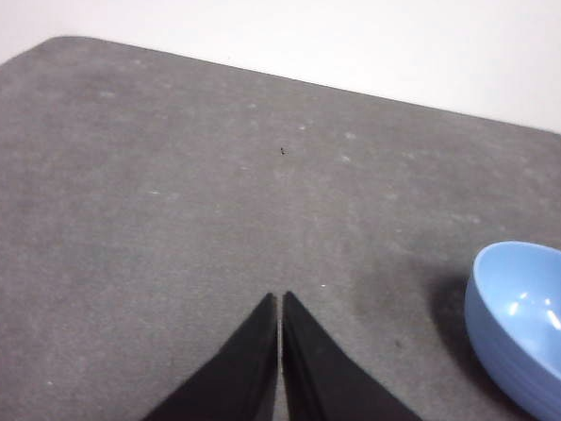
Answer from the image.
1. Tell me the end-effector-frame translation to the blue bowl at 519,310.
Move 17.1 cm right, 11.0 cm down and 15.8 cm forward.
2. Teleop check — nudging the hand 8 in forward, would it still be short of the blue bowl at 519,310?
no
